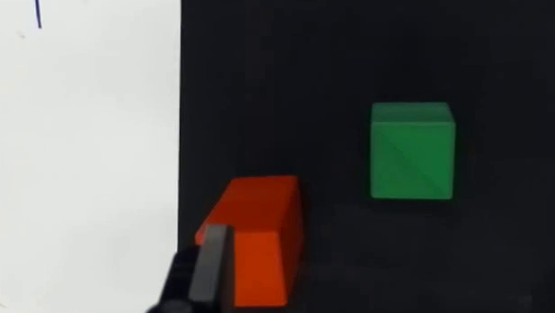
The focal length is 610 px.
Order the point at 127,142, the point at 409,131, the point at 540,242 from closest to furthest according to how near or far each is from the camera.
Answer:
1. the point at 409,131
2. the point at 540,242
3. the point at 127,142

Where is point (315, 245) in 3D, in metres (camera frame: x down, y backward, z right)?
(0.067, -0.459, 0.029)

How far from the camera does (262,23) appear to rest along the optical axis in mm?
413

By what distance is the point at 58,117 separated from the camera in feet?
1.512

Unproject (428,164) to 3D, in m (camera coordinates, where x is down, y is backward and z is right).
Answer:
(0.005, -0.373, 0.092)

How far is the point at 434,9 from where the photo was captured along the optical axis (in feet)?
1.288

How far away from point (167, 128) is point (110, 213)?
88mm

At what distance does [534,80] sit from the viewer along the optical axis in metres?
0.396

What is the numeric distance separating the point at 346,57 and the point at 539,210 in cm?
17.0

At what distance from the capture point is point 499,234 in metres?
0.432

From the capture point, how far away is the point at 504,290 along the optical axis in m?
0.446

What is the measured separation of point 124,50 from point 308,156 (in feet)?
0.491

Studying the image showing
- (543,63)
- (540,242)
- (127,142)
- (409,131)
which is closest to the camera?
(409,131)

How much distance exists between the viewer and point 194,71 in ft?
1.415

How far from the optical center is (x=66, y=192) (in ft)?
1.579

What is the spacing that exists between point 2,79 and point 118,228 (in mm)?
140

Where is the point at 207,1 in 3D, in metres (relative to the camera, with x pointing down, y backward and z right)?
(-0.103, -0.414, -0.047)

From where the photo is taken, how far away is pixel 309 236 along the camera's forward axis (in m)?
0.457

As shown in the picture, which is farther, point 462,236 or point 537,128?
point 462,236

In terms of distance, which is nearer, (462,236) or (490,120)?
(490,120)

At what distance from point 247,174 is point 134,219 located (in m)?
0.101

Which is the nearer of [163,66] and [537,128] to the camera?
[537,128]

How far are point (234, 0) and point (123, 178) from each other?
0.528 feet
